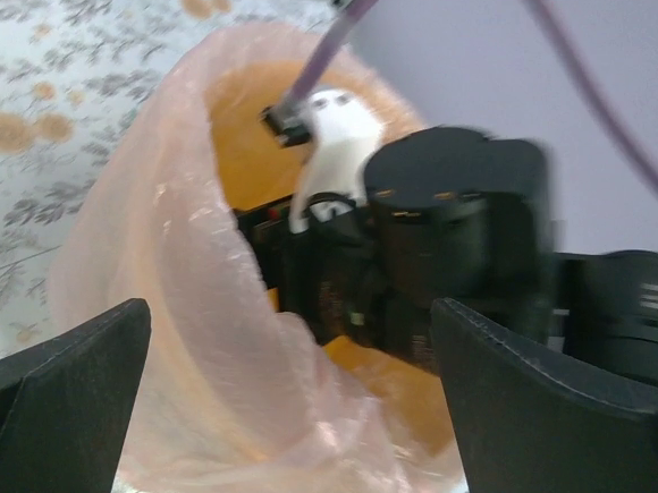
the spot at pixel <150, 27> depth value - 53 centimetres
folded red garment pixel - no folded red garment in this image
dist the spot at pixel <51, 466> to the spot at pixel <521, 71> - 70 centimetres
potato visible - 0
